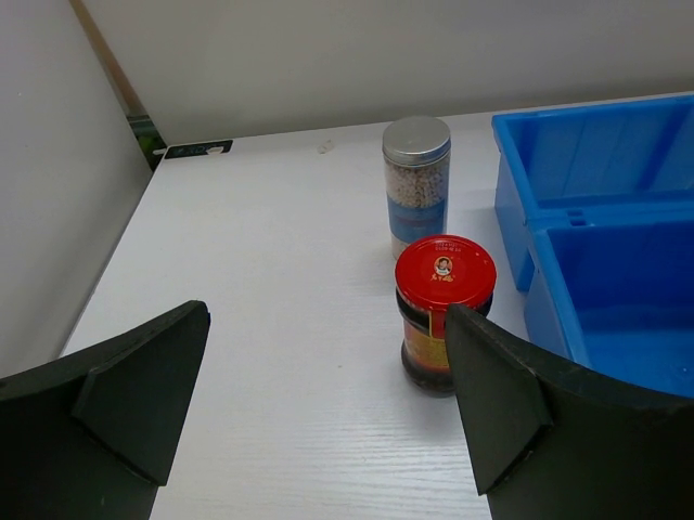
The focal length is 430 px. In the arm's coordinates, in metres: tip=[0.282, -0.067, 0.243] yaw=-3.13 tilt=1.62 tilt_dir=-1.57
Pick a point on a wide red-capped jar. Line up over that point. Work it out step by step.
Wide red-capped jar: at (445, 270)
Spot straight below the gripper: (368, 492)
Error right in the image ≈ 0.064 m
Error up in the image ≈ 0.099 m
Image right, in the arm's axes = (cos(yaw), sin(yaw)) = (cos(-3.13), sin(-3.13)) = (-1.000, -0.012)
Image up, in the arm's axes = (-sin(yaw), cos(yaw)) = (0.012, -1.000)
Move = error right × image right + error up × image up = 0.064 × (-1.000, -0.012) + 0.099 × (0.012, -1.000) = (-0.063, -0.100) m
Goal = tip + move = (0.282, -0.067) + (-0.063, -0.100) = (0.219, -0.167) m
Length of the move = √((-0.063)² + (-0.100)²) = 0.118 m
Lined up to begin with (within 0.02 m)? 0.118 ≥ 0.02, so no
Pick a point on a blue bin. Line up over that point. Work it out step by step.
Blue bin: at (596, 184)
Spot straight below the gripper: (368, 492)
Error right in the image ≈ 0.269 m
Error up in the image ≈ 0.293 m
Image right, in the arm's axes = (cos(yaw), sin(yaw)) = (cos(-3.13), sin(-3.13)) = (-1.000, -0.012)
Image up, in the arm's axes = (-sin(yaw), cos(yaw)) = (0.012, -1.000)
Move = error right × image right + error up × image up = 0.269 × (-1.000, -0.012) + 0.293 × (0.012, -1.000) = (-0.265, -0.296) m
Goal = tip + move = (0.282, -0.067) + (-0.265, -0.296) = (0.017, -0.363) m
Length of the move = √((-0.265)² + (-0.296)²) = 0.397 m
Lined up to begin with (within 0.02 m)? 0.397 ≥ 0.02, so no
